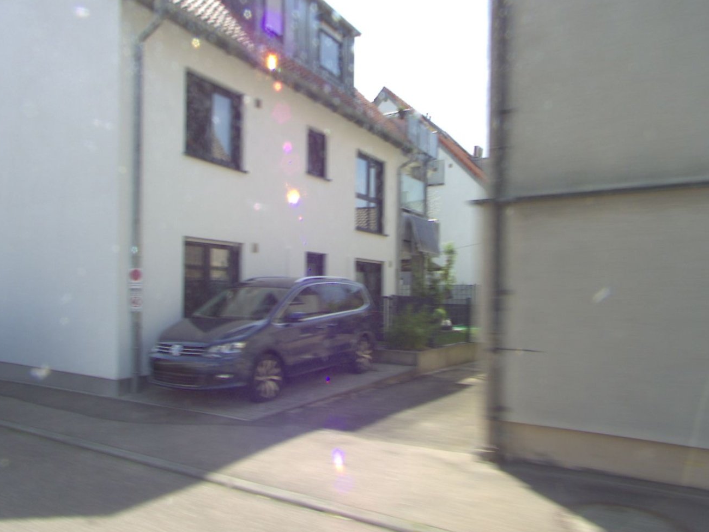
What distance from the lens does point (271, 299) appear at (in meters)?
9.35

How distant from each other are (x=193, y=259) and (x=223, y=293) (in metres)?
0.94

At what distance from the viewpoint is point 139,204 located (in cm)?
780

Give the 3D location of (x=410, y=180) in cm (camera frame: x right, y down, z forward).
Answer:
(169, -252, 1681)

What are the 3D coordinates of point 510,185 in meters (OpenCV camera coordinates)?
(1.37, -0.68, 4.91)

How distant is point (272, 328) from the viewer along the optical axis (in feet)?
24.3

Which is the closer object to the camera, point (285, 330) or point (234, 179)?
point (285, 330)

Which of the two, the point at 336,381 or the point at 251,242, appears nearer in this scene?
the point at 336,381

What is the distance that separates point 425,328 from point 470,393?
8.29ft

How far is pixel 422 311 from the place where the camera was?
11.8 m

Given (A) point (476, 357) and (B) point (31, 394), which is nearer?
(B) point (31, 394)

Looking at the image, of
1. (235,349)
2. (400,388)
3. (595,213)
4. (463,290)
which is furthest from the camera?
(463,290)

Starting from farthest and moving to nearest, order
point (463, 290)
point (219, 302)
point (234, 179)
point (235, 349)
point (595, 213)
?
1. point (463, 290)
2. point (234, 179)
3. point (219, 302)
4. point (235, 349)
5. point (595, 213)

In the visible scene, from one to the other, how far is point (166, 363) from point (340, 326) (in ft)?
10.2

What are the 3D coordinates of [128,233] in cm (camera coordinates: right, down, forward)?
(-339, -48, 781)

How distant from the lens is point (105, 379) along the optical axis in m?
7.67

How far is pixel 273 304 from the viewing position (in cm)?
933

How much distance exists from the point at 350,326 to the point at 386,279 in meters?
6.45

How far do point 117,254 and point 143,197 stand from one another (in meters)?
0.91

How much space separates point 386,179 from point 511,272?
1117 cm

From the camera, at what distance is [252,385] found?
6946 mm

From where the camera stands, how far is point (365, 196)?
14.8 metres

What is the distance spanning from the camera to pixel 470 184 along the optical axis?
26485mm
